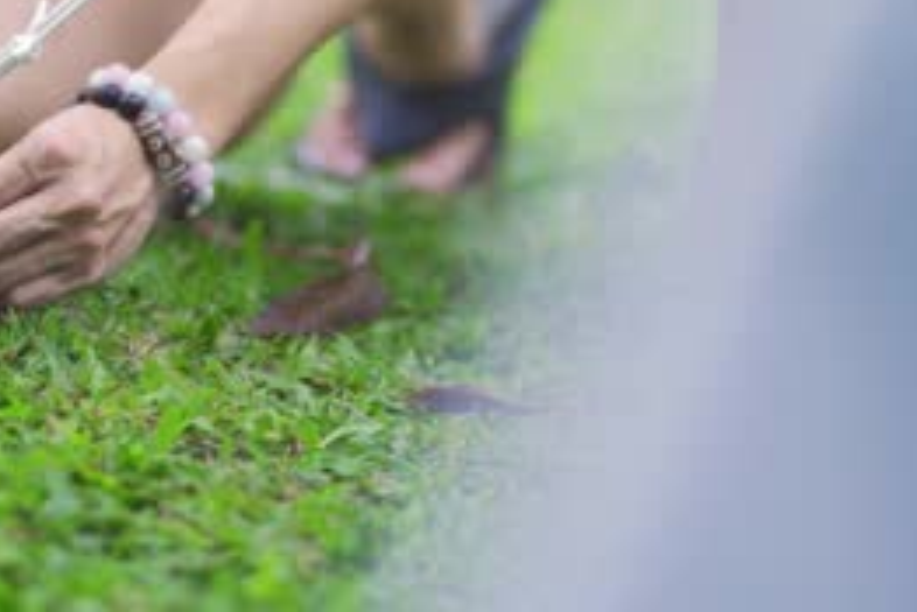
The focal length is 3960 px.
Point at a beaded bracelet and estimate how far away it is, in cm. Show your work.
Position in the image: (159, 134)
Edges: (106, 68), (208, 208)
Apparent size = sqrt((208 - 106)^2 + (208 - 68)^2) = 173 px
Real size ≈ 6.4 cm
Depth = focal length * real size / apparent size = 3960 * 6.4 / 173 = 146.5 cm
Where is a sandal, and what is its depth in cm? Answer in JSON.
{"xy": [509, 12], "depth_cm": 222.0}
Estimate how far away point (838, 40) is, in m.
1.447
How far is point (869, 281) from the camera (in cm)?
140.1
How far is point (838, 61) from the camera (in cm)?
144.0
